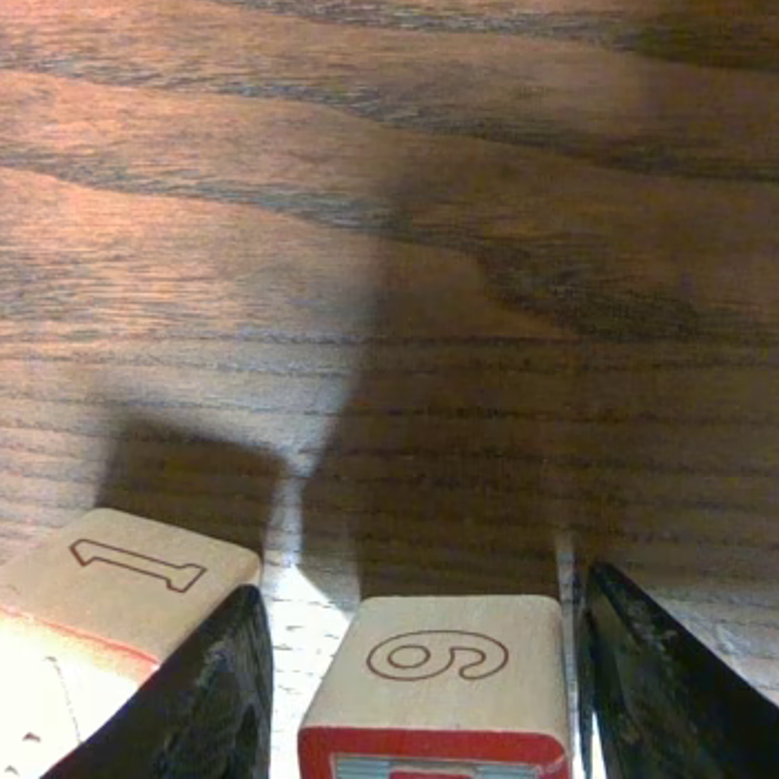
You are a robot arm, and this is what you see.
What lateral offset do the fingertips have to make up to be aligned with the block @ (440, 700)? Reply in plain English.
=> The side-to-side move that centers the gripper on the block @ (440, 700) is 0.4 centimeters to the right.
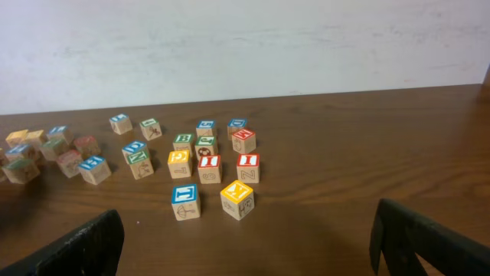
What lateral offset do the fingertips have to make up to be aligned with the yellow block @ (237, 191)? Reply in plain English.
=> The side-to-side move that centers the gripper on the yellow block @ (237, 191) is 0.7 centimeters to the left.
